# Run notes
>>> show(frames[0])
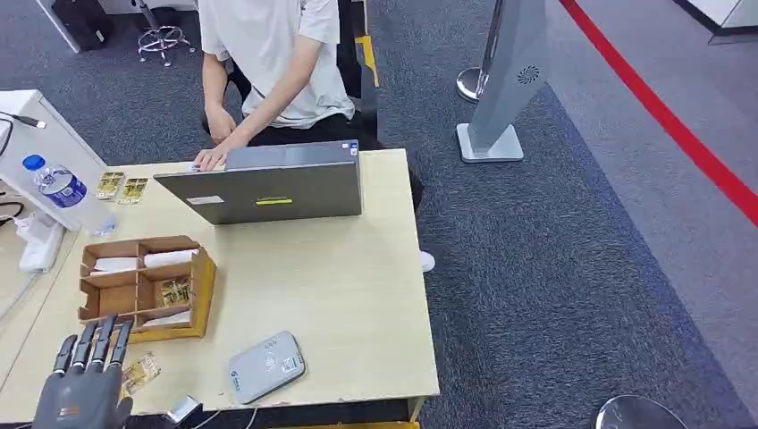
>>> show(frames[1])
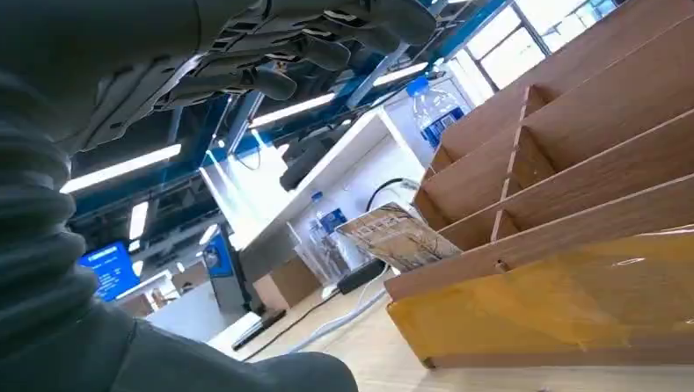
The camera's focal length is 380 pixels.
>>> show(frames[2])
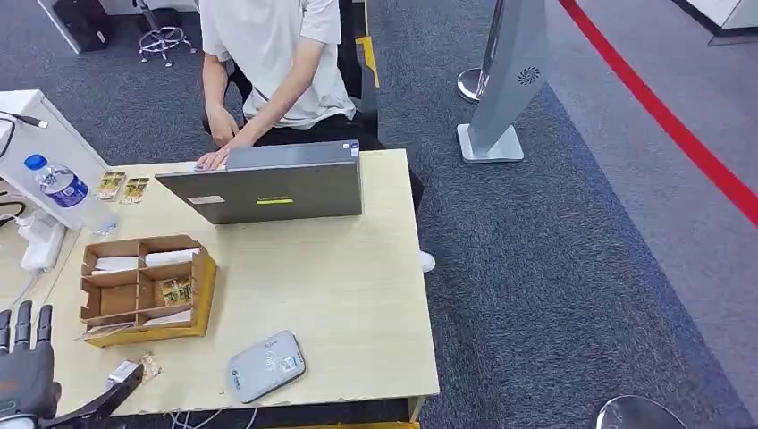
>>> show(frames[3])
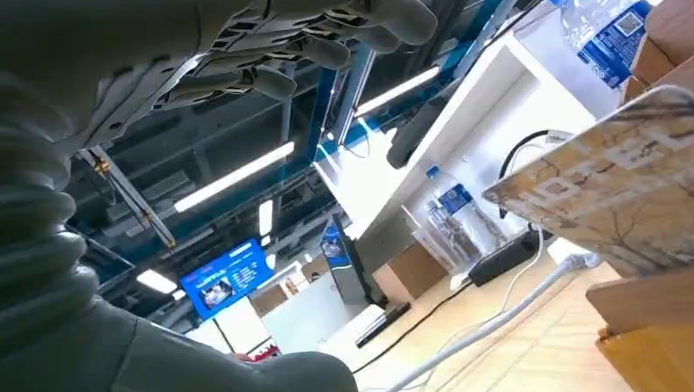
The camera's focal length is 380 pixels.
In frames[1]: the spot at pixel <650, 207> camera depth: 141mm
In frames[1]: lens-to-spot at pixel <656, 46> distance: 197mm
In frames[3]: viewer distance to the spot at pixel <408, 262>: 1035mm
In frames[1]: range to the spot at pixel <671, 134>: 151mm
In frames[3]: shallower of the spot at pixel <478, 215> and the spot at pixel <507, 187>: the spot at pixel <507, 187>
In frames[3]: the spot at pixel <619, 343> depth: 127mm
